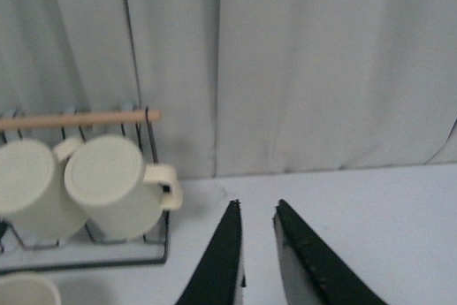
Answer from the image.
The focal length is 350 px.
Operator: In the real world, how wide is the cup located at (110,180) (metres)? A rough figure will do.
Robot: 0.08 metres
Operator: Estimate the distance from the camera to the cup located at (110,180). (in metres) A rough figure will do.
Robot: 0.32 metres
